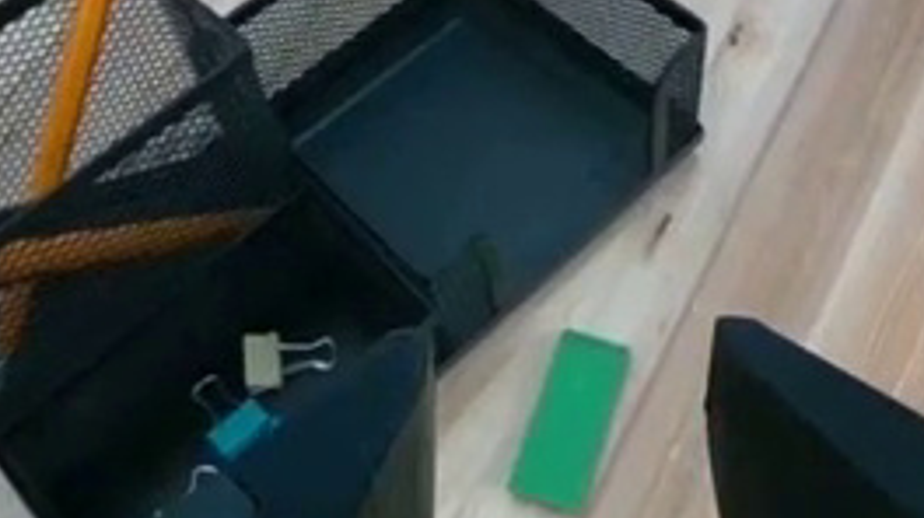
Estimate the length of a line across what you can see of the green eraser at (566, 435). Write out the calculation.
True size ~ 4.7 cm
Edge pixels: (544, 504), (599, 338)
Size in pixels = sqrt((599 - 544)**2 + (504 - 338)**2) = 175 px
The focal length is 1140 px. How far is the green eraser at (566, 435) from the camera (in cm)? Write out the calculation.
Distance from the camera = focal length * true size / size in pixels = 1140 * 4.7 / 175 = 30.6 cm
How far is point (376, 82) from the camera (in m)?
0.364
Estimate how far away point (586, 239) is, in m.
0.325
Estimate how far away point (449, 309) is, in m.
0.291
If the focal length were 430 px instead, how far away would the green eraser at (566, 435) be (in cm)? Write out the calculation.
Distance from the camera = focal length * true size / size in pixels = 430 * 4.7 / 175 = 11.5 cm
